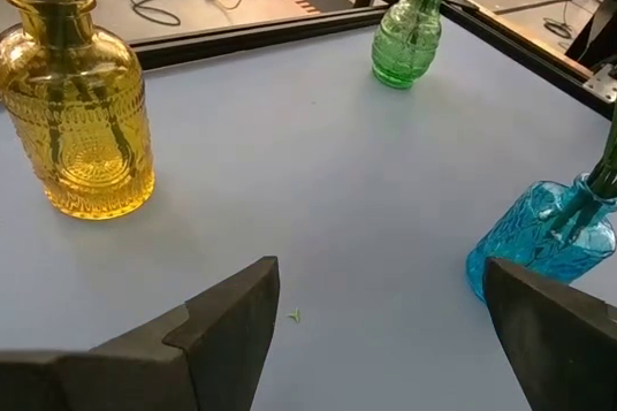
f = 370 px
Operator: how far should the hand go to the side and up or down to be in front of the yellow vase at (77, 112)
1. 14.8 centimeters to the left; 3.7 centimeters down
2. 14.8 centimeters to the left; 3.7 centimeters up
3. 14.8 centimeters to the right; 3.7 centimeters up
4. 14.8 centimeters to the right; 3.7 centimeters down
Robot: 2
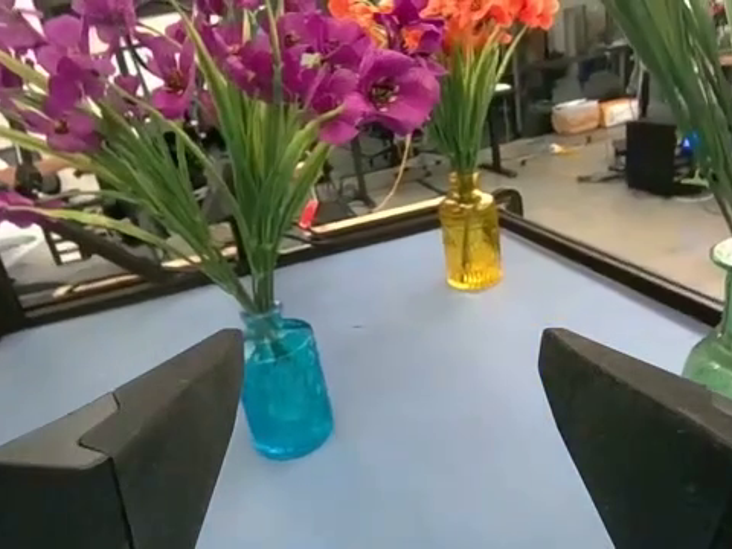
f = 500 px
Operator: how far should the hand go to the side and up or down to be in front of the blue vase at (284, 388)
1. 6.1 centimeters to the right; 14.1 centimeters down
2. 6.1 centimeters to the right; 14.1 centimeters up
3. 6.1 centimeters to the left; 14.1 centimeters up
4. 6.1 centimeters to the left; 14.1 centimeters down
Robot: 4
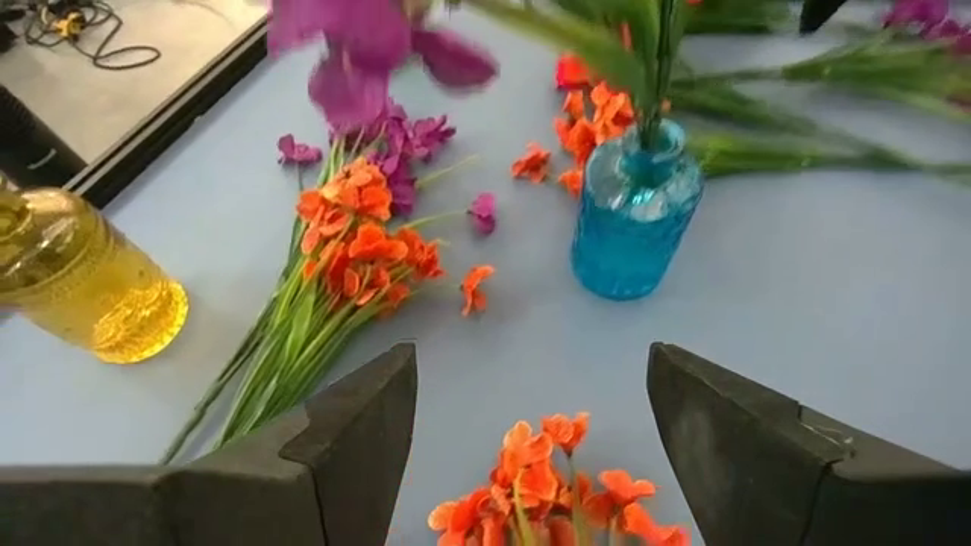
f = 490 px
Operator: how far should the hand go to the side and up or down to be in front of the blue vase at (634, 213)
1. 6.3 centimeters to the left; 0.1 centimeters up
2. 6.3 centimeters to the right; 0.1 centimeters up
Robot: 2
